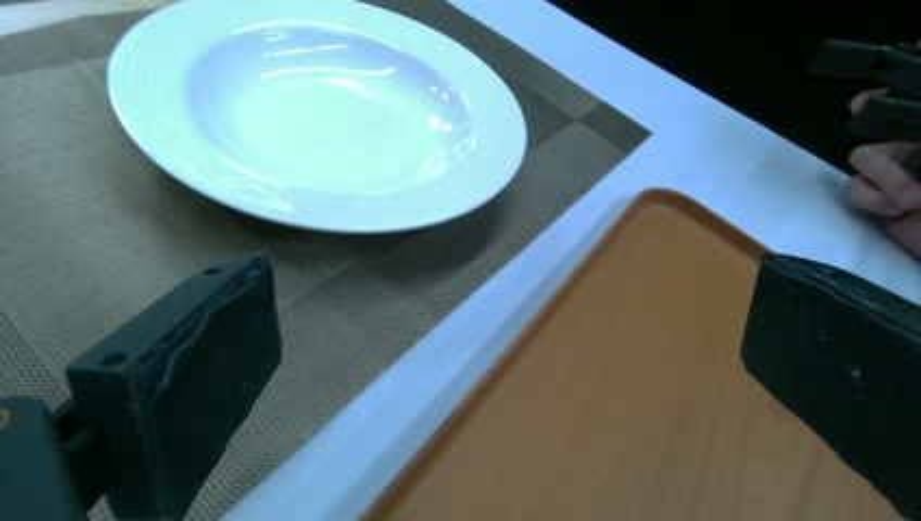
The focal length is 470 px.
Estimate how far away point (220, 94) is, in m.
0.258
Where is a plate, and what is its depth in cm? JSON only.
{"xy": [311, 107], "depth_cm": 28.7}
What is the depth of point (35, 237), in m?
0.194
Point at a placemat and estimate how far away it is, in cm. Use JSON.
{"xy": [109, 233], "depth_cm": 20.4}
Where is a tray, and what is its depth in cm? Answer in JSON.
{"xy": [617, 424], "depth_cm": 20.7}
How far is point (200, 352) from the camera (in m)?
0.067
